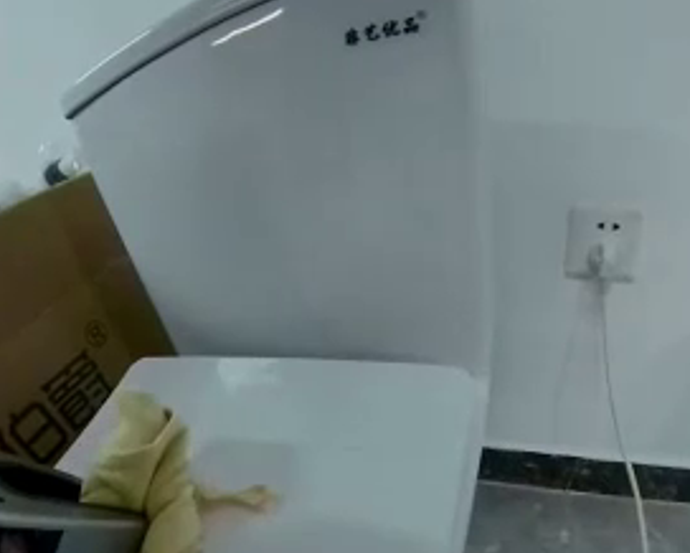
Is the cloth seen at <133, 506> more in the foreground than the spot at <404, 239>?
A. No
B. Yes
B.

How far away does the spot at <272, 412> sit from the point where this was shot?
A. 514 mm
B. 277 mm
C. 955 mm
B.

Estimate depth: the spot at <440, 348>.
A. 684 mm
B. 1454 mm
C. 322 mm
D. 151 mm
C.

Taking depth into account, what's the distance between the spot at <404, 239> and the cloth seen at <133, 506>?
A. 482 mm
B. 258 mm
B.

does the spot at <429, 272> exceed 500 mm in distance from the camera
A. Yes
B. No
B.

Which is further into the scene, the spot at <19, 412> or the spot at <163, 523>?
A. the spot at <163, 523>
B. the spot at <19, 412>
B.

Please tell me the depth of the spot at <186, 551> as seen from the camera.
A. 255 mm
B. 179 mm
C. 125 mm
B.

